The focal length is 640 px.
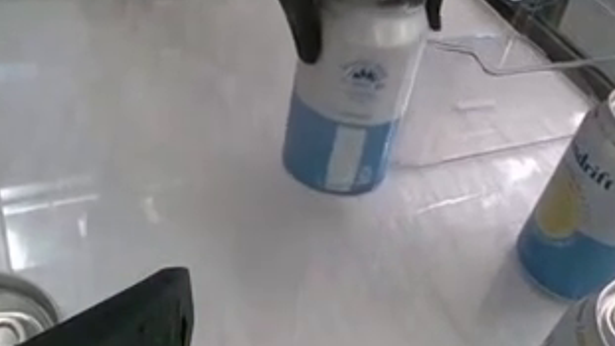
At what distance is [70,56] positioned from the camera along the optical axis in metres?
0.486

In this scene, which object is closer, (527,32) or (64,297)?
(64,297)

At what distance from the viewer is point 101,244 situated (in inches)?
14.39

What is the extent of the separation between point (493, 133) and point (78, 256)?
0.315m

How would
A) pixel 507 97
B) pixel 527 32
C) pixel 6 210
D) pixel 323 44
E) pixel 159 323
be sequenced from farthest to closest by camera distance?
pixel 527 32, pixel 507 97, pixel 6 210, pixel 323 44, pixel 159 323

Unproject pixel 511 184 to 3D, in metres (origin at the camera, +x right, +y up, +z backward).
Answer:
(0.148, -0.009, -0.455)

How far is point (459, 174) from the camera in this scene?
456 millimetres

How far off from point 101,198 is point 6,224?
0.171 ft

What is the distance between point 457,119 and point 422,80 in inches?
2.08

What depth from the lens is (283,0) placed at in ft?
0.997

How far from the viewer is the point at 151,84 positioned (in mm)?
477

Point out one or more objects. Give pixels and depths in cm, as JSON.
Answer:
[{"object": "gripped can", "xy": [345, 123], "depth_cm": 35.2}]

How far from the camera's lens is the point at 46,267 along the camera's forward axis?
13.75 inches

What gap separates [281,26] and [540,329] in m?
0.334

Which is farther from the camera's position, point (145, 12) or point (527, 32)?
point (527, 32)

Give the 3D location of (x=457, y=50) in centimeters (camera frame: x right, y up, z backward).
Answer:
(13.8, 11.2, -57.9)

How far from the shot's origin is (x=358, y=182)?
388 millimetres

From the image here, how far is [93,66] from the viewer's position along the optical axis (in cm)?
48.0
